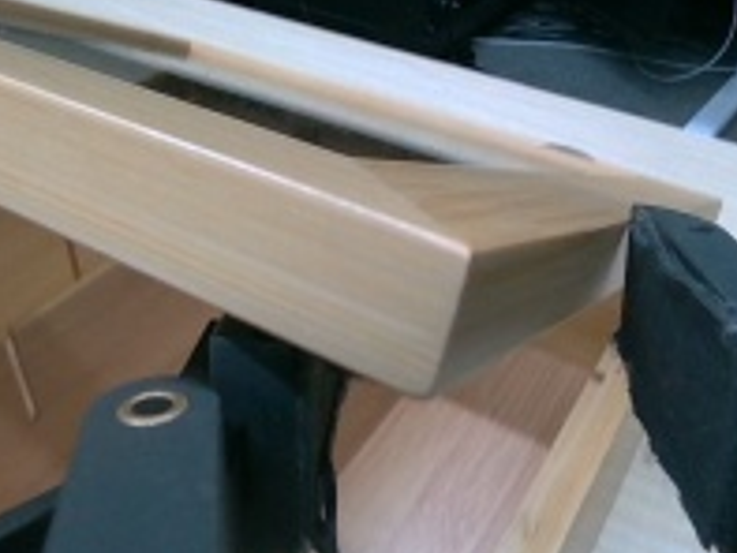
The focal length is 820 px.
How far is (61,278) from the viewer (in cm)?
32.3

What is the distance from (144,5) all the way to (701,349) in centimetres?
60.6

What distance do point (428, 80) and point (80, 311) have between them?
1.076ft

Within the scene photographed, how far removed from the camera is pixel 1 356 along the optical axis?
221mm

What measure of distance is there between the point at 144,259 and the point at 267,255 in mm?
15

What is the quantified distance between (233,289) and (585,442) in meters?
0.14

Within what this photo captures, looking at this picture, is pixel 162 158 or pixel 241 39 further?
pixel 241 39

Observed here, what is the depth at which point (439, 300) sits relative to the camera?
2.62 inches

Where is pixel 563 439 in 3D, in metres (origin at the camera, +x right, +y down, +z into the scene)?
(0.046, 0.038, 0.190)

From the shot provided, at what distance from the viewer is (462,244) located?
0.213 feet

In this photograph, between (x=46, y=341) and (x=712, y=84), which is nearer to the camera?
(x=46, y=341)

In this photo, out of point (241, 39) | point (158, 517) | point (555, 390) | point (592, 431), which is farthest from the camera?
point (241, 39)

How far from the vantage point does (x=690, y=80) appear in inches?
78.33

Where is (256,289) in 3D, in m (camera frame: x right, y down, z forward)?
(-0.010, 0.001, 0.075)

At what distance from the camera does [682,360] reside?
0.08 metres

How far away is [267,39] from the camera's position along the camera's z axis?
562 mm

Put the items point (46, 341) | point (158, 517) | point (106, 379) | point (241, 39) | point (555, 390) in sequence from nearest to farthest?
point (158, 517) → point (46, 341) → point (106, 379) → point (555, 390) → point (241, 39)

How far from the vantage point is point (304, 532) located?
78mm

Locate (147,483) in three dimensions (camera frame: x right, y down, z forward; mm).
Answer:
(-16, 15, 61)

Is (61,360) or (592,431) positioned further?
(61,360)

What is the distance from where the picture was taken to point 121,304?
9.95 inches

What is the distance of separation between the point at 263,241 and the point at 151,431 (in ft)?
0.06
